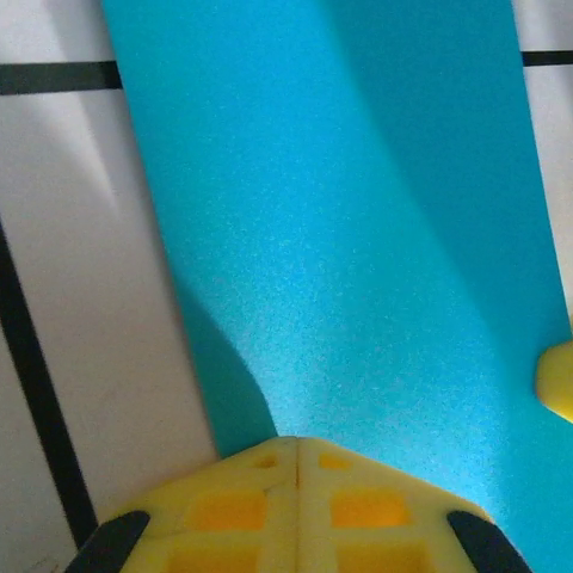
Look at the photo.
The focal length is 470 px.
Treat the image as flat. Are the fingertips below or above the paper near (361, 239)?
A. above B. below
B.
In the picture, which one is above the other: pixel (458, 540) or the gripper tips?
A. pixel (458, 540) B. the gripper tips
B.
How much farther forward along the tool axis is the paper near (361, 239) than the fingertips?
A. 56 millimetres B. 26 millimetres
B.
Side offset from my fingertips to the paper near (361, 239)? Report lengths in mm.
14 millimetres to the right
